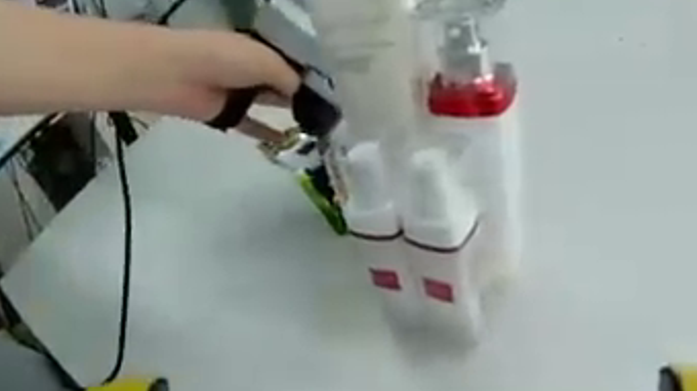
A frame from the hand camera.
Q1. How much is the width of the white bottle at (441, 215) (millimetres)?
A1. 29 millimeters

